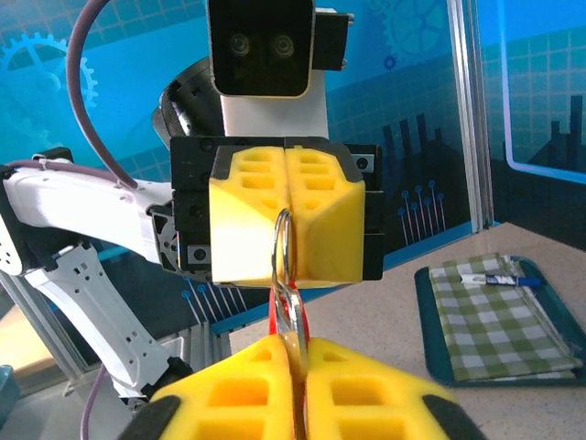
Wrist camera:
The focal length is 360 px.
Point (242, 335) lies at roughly 30 in from the camera.
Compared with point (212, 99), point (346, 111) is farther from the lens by 21 in.
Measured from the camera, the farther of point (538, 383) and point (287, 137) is point (538, 383).
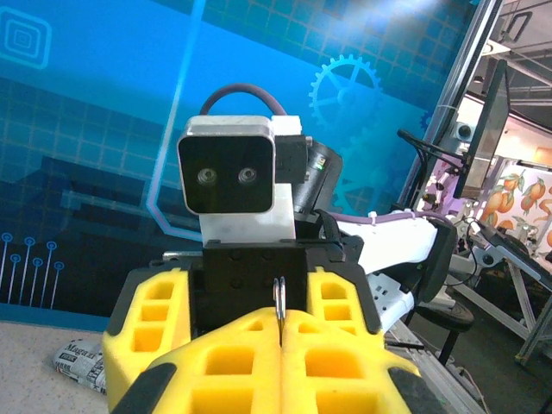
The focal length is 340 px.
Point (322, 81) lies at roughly 25 in from the camera.
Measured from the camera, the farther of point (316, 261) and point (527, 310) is point (527, 310).
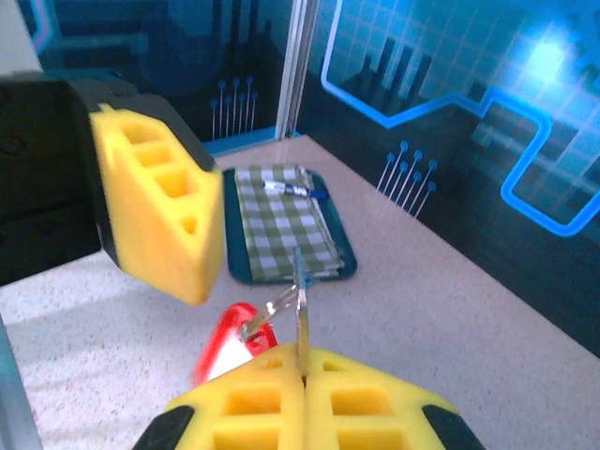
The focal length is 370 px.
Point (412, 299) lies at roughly 24 in from the camera.
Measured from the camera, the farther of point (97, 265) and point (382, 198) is point (382, 198).
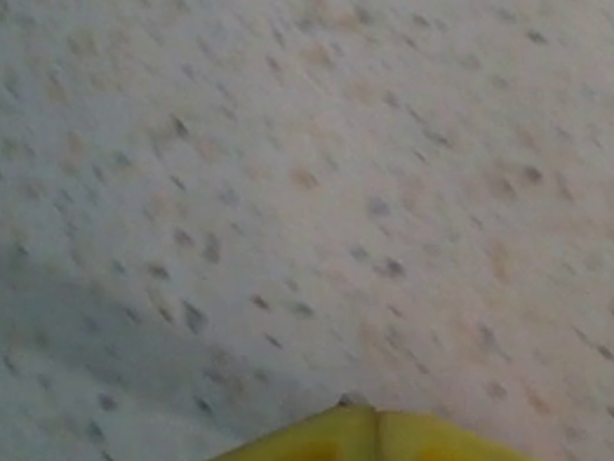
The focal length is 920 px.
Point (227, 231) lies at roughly 6 in from the camera.
